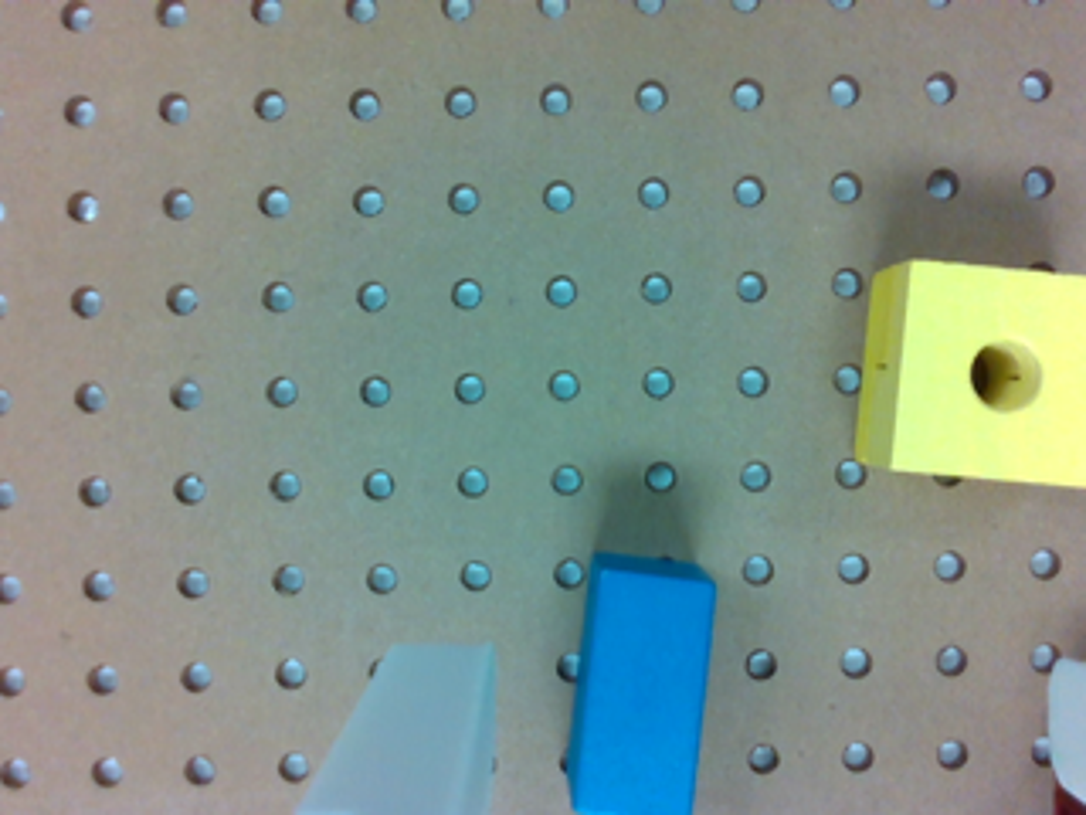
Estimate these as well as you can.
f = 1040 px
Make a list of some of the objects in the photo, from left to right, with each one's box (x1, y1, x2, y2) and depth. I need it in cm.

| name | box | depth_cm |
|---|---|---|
| blue rectangular block | [567, 554, 716, 815] | 24.9 |
| yellow block with hole | [855, 261, 1086, 486] | 24.7 |

